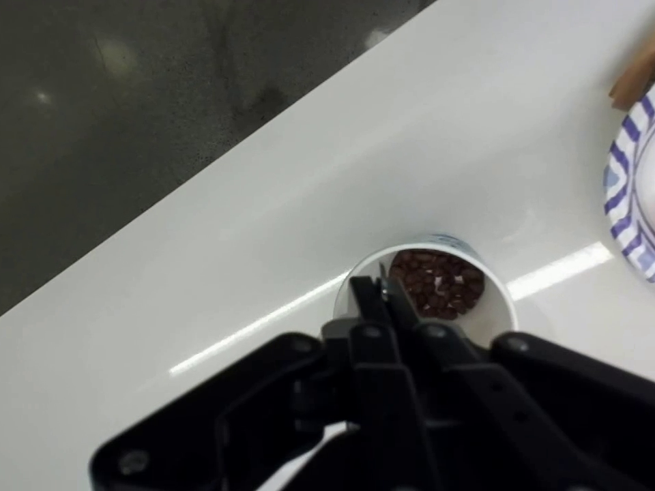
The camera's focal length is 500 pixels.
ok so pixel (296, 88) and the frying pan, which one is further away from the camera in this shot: There isn't a frying pan in this view.
Looking at this photo, what's the depth of the dark brown beans? Measure in metres. 0.350 m.
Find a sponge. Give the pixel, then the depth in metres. No sponge in view, so I can't say.
